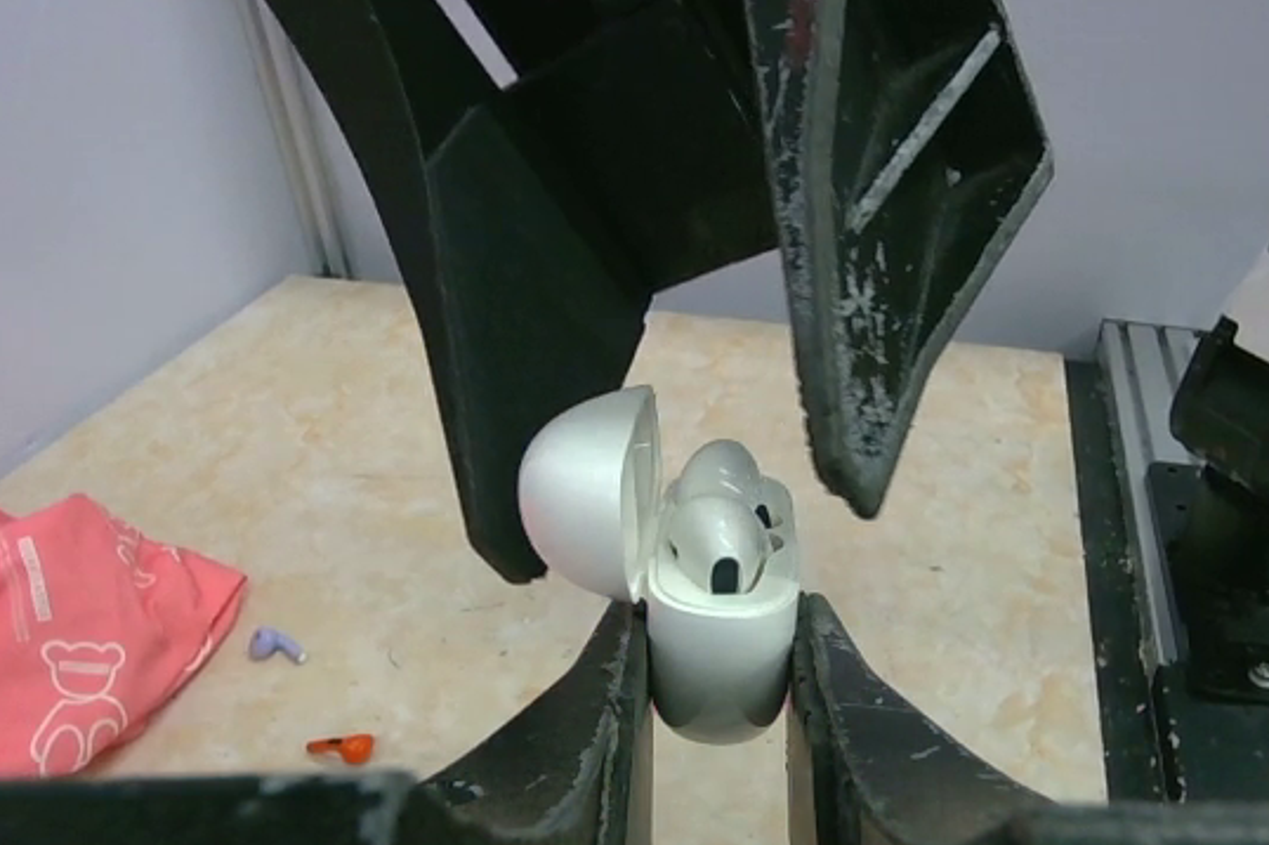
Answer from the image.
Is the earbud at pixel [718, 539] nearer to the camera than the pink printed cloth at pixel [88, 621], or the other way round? The earbud
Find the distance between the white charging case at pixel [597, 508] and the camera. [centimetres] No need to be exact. 11 cm
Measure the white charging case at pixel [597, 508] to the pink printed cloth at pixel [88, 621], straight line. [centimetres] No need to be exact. 43 cm
